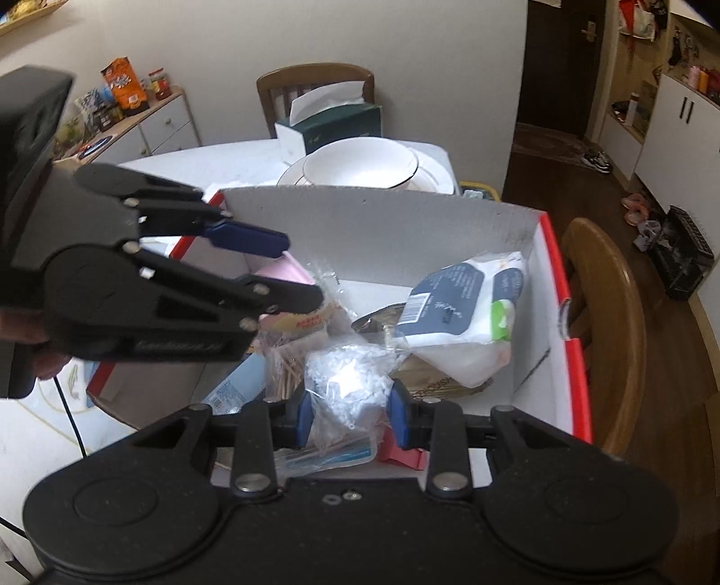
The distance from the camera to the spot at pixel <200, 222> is 171 millimetres.
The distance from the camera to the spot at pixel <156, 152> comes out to 986 millimetres.
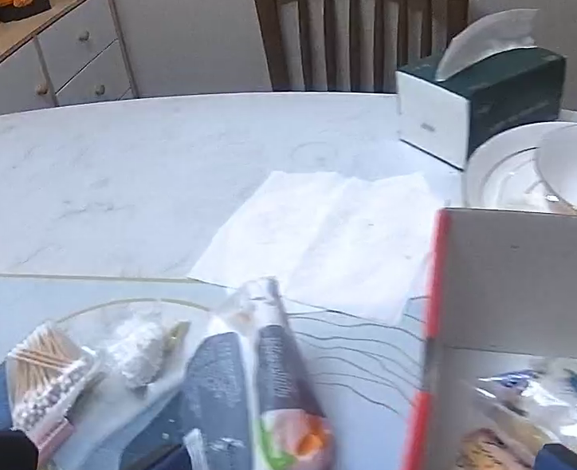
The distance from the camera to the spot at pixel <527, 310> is 313 millimetres.
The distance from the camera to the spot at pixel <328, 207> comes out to 474 millimetres.
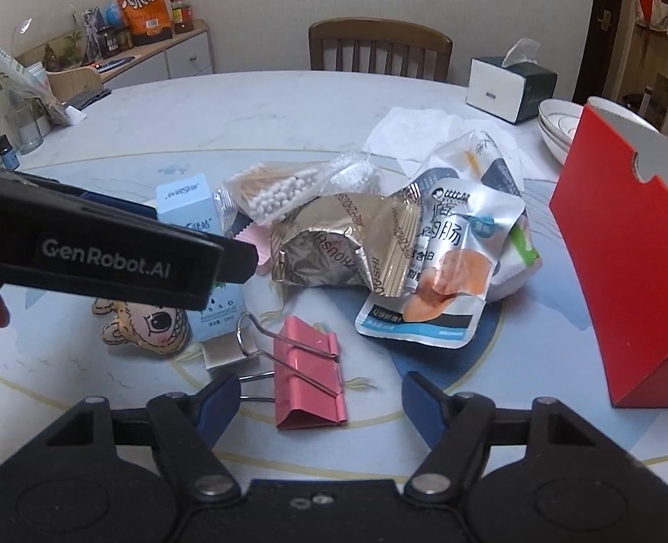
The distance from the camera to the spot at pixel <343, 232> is 194 millimetres.
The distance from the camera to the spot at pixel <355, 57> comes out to 1061 millimetres.
